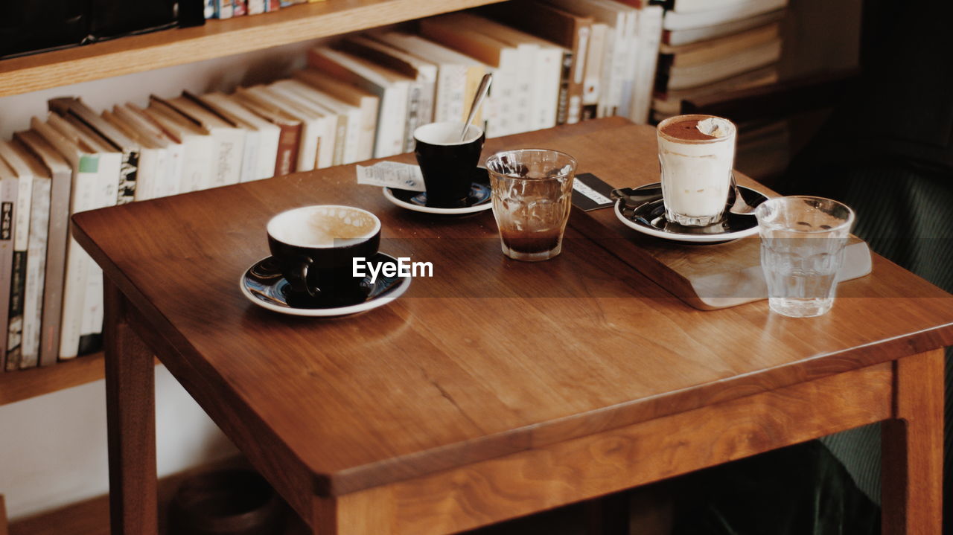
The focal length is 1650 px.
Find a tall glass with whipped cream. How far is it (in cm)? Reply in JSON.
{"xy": [696, 167], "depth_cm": 131.6}
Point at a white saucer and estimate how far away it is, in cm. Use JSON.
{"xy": [275, 298], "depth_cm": 126.4}
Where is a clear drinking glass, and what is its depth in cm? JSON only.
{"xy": [802, 252], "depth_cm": 124.2}
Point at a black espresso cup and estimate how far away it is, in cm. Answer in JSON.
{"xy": [323, 251], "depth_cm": 123.8}
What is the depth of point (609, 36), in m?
1.98
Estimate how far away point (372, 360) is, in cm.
120.3
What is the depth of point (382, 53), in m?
1.92
